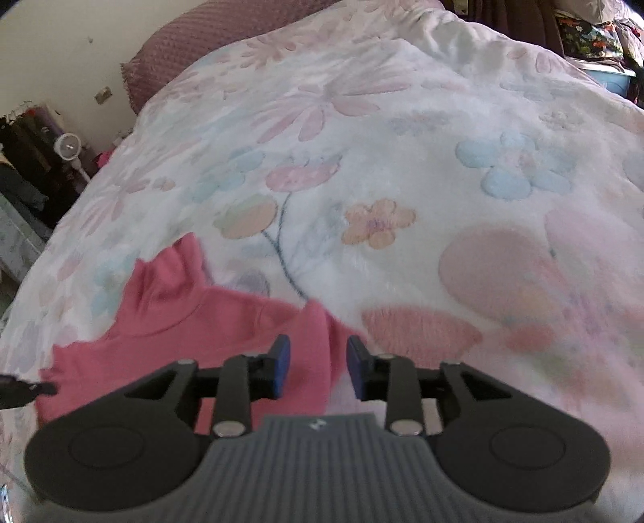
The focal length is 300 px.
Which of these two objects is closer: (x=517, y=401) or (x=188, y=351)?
(x=517, y=401)

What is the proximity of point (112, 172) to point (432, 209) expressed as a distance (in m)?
1.261

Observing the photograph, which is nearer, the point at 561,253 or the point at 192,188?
the point at 561,253

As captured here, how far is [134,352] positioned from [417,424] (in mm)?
329

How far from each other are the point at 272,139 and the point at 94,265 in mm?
442

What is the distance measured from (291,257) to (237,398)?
0.249 metres

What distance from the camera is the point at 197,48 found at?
50.36 inches

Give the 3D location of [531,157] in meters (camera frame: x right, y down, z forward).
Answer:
(0.247, -0.132, 0.271)

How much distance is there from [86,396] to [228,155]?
1.579ft

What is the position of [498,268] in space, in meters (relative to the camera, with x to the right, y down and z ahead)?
(0.145, -0.001, 0.216)

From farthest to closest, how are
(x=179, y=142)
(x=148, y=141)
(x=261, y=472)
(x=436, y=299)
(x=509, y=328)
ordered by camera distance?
(x=148, y=141)
(x=179, y=142)
(x=436, y=299)
(x=509, y=328)
(x=261, y=472)

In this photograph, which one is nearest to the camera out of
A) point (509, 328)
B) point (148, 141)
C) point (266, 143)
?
point (509, 328)

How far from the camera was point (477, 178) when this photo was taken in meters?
0.282

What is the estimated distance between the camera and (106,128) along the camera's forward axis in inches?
73.52

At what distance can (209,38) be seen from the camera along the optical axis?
1245 millimetres

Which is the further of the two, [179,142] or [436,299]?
[179,142]

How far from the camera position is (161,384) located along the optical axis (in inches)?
3.02

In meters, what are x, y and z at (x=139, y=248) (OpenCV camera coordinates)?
(-0.315, -0.039, 0.462)

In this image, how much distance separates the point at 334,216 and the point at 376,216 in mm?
48

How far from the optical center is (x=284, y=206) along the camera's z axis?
367mm

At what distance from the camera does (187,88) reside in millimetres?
1194

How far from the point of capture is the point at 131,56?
4.754 feet

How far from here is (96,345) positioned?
32.0 cm
